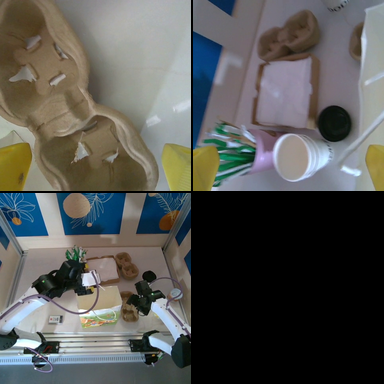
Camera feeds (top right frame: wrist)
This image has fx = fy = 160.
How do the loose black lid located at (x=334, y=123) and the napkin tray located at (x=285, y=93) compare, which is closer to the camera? the loose black lid
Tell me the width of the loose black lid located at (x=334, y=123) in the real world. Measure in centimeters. 8.9 centimeters
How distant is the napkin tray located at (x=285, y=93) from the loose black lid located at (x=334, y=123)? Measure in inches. 6.9 inches
